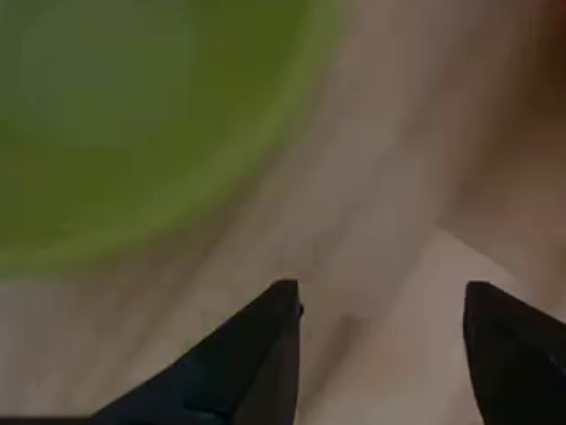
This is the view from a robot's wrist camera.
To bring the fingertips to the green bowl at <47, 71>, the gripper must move 12.9 centimeters left, 3.3 centimeters up and 13.1 centimeters forward.
